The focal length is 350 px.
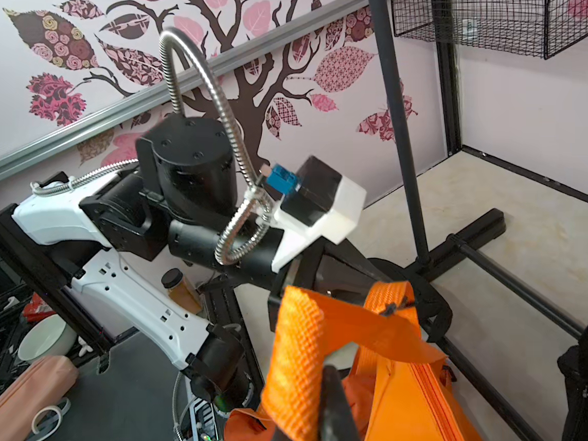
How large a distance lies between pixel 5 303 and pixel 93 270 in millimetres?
813

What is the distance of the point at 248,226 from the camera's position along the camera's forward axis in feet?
0.93

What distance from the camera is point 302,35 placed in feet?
2.21

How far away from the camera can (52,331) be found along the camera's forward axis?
2.831 ft

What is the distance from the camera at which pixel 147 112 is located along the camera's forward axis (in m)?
0.67

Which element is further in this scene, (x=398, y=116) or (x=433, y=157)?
(x=433, y=157)

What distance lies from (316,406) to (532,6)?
2.562 ft

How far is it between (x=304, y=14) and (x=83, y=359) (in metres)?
0.86

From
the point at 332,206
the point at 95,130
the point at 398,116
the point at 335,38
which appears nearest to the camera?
the point at 332,206

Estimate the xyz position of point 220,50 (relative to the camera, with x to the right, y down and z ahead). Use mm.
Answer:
(-142, -313, 665)

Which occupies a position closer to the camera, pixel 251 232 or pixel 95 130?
pixel 251 232

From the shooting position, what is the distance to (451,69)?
83.8 centimetres

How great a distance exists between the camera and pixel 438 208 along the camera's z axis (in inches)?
31.30

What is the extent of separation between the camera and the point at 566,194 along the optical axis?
687 millimetres

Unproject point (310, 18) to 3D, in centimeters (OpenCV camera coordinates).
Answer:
(3.5, -38.2, 66.9)

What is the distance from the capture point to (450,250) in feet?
2.15

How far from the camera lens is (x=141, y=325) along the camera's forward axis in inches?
20.69

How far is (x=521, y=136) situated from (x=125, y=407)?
3.264ft

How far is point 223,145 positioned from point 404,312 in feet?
0.62

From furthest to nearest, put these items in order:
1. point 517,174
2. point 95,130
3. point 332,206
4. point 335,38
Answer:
point 517,174
point 335,38
point 95,130
point 332,206

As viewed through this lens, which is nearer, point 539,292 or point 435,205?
point 539,292

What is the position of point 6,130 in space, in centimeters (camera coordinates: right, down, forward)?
(-48.1, -14.3, 60.6)

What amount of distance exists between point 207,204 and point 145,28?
496mm
